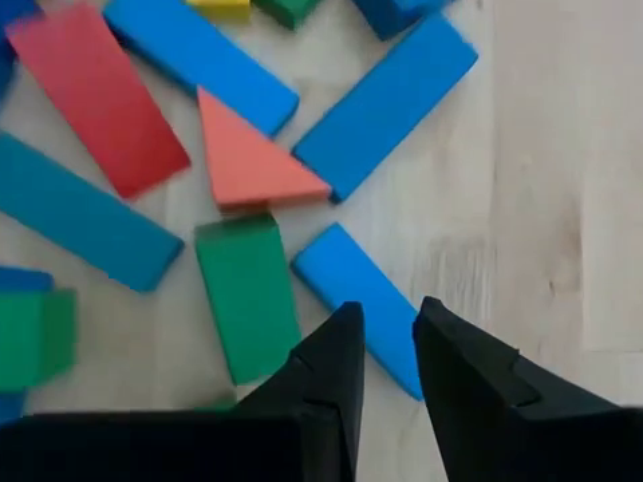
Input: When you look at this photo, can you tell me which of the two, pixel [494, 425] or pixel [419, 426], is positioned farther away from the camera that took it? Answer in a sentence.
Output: In terms of distance to the camera, between pixel [494, 425] and pixel [419, 426] the larger belongs to pixel [419, 426].
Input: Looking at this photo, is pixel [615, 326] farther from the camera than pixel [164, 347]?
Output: yes
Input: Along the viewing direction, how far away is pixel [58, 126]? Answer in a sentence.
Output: In this image, the depth of pixel [58, 126] is roughly 0.169 m.
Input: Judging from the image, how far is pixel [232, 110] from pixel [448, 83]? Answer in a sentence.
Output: Taking depth into account, pixel [232, 110] and pixel [448, 83] are 0.090 m apart.
